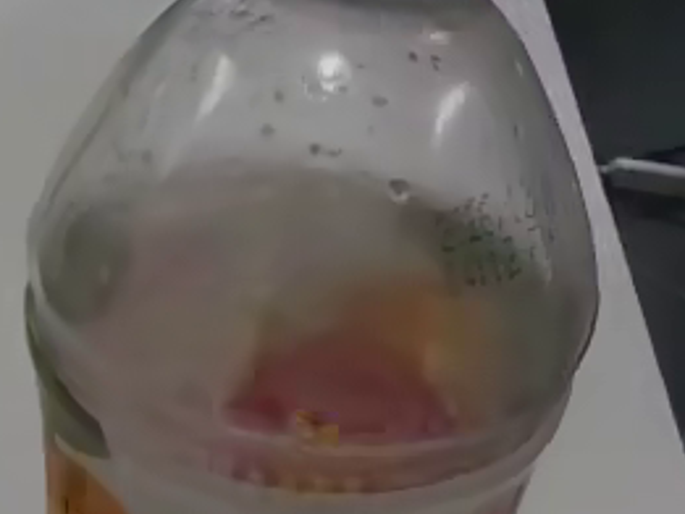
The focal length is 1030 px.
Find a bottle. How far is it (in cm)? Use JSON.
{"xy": [305, 321], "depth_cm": 10.0}
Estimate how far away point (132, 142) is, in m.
0.101
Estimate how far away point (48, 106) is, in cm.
46.5
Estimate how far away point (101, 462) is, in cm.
11.5
